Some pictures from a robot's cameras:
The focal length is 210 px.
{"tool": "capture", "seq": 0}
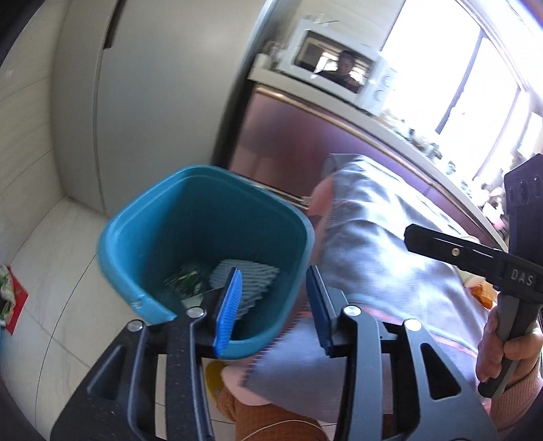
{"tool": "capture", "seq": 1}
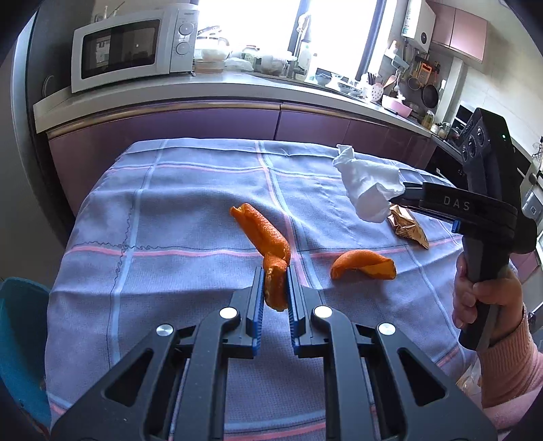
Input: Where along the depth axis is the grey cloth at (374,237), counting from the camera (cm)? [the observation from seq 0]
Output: 19.1 cm
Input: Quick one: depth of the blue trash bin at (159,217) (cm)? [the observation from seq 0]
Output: 23.6 cm
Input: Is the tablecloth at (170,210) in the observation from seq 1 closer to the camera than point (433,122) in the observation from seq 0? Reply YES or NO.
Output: YES
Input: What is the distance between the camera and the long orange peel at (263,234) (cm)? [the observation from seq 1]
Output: 13.9 cm
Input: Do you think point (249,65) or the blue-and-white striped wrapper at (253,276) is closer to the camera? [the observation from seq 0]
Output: The blue-and-white striped wrapper at (253,276)
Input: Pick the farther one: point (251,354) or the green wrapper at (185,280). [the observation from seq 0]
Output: The green wrapper at (185,280)
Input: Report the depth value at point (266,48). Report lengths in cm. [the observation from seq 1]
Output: 86.3 cm
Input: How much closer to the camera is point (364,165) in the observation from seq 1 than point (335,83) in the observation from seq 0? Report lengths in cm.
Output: 49.3 cm
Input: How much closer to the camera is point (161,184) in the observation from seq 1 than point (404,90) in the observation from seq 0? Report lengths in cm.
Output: 71.0 cm
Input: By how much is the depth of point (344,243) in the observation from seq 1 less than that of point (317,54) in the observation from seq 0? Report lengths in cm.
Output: 35.5 cm
